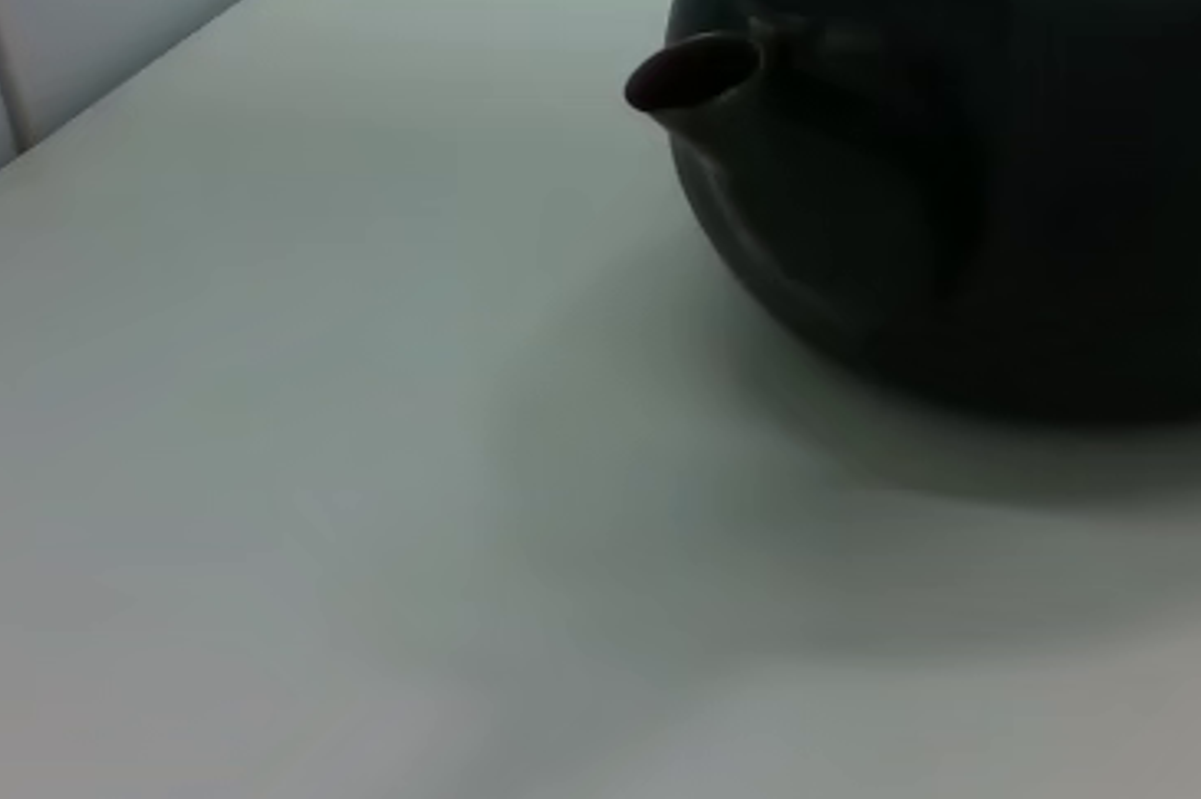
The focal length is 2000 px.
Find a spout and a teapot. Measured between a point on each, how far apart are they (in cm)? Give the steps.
Spout: pixel (695, 87), depth ≈ 26.5 cm
Teapot: pixel (1074, 87), depth ≈ 27.2 cm
Gap across the image ≈ 5.2 cm
Depth gap = 27.2 - 26.5 = 0.7 cm
Total distance = √(gap across the image² + depth gap²) = √(5.2² + 0.7²) = 5.2 cm
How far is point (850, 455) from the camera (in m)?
0.316
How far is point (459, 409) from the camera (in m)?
0.346
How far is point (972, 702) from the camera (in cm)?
26.5
